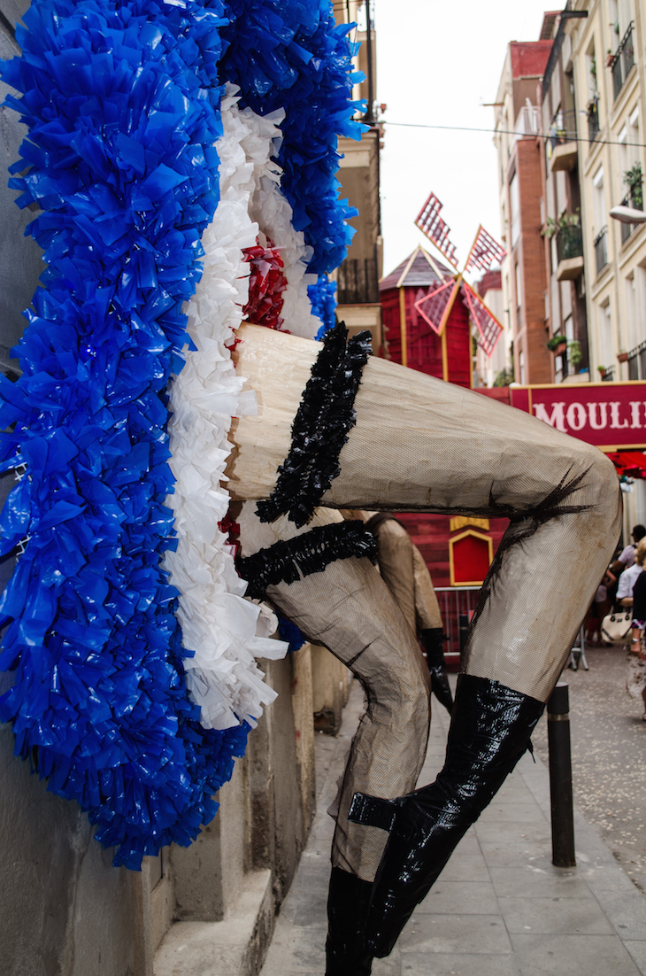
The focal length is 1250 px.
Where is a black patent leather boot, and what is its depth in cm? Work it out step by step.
Pixel: (443, 801)
Opposite edges: (365, 941), (511, 690)
Size in pixels = sqrt((511 - 365)^2 + (941 - 690)^2) = 290 px
Actual size: about 83.0 cm
Depth = focal length * actual size / size in pixels = 1250 * 83.0 / 290 = 357.8 cm
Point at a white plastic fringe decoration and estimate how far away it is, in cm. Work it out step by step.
Pixel: (209, 447)
Opposite edges: (214, 725), (228, 86)
Size in pixels = sqrt((228 - 214)^2 + (725 - 86)^2) = 639 px
Actual size: about 175.1 cm
Depth = focal length * actual size / size in pixels = 1250 * 175.1 / 639 = 342.5 cm
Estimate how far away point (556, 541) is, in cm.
352.0
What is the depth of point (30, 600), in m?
3.154
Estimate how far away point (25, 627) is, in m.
3.129
